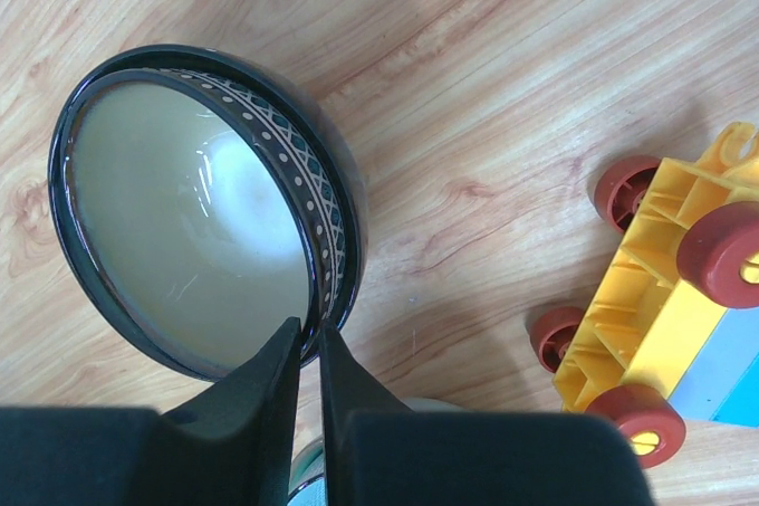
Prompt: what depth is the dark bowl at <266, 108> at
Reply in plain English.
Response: That's 13.8 centimeters.

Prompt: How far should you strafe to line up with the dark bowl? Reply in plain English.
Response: That's 1.2 centimeters left.

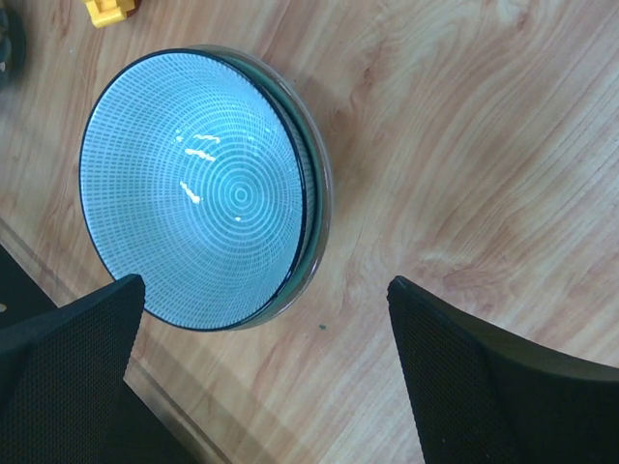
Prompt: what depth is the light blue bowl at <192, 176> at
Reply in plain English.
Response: That's 20.4 centimeters.

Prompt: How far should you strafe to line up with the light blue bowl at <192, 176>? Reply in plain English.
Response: That's 3.8 centimeters left.

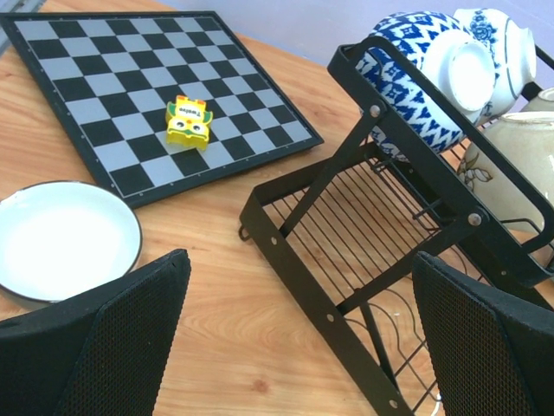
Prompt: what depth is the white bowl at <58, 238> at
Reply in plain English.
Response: That's 32.5 centimeters.

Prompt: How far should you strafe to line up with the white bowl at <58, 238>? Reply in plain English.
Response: That's 21.4 centimeters left.

